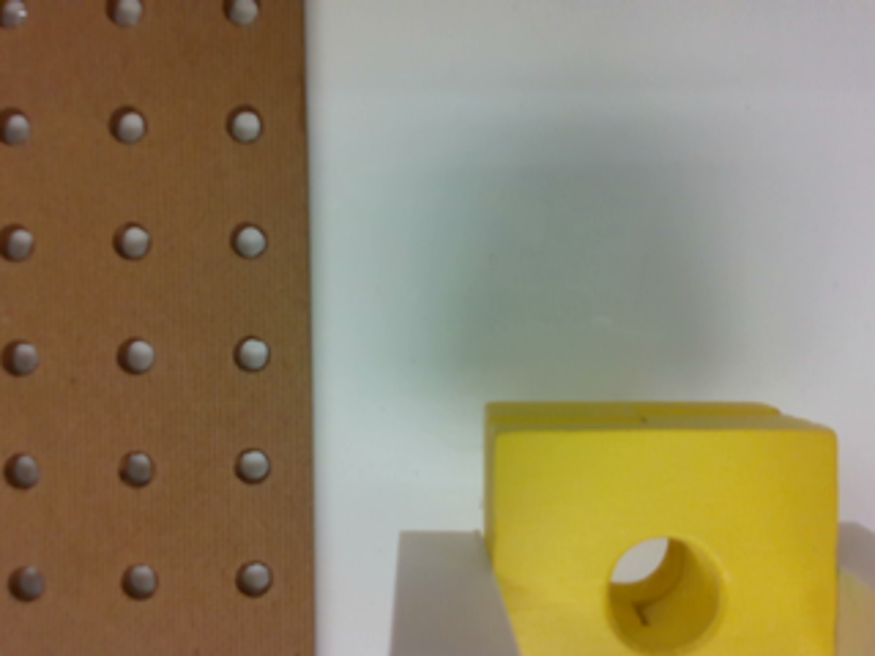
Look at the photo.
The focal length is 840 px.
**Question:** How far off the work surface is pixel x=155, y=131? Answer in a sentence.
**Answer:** It's 0.0 cm up.

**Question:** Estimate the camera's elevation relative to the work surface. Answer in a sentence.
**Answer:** It's 19.0 cm up.

